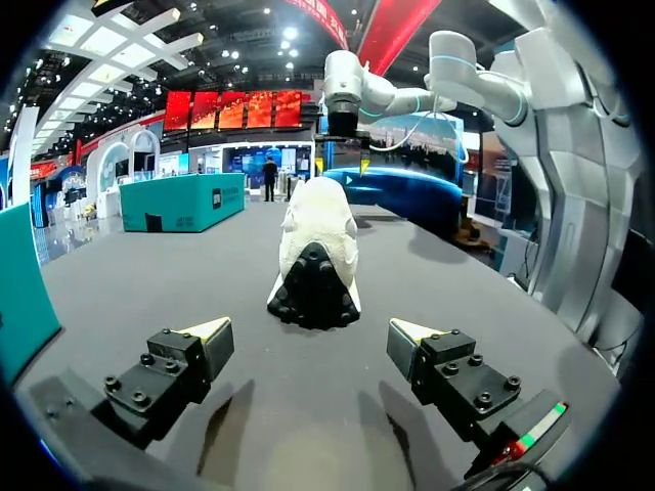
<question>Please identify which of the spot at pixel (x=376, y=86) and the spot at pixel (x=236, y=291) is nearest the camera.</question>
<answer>I'd say the spot at pixel (x=236, y=291).</answer>
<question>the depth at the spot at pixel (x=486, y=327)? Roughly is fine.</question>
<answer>166mm or so.</answer>
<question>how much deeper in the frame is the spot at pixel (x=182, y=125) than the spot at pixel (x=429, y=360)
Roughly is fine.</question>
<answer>4738mm more distance.</answer>
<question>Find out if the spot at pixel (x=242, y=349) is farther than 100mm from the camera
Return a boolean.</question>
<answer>True</answer>
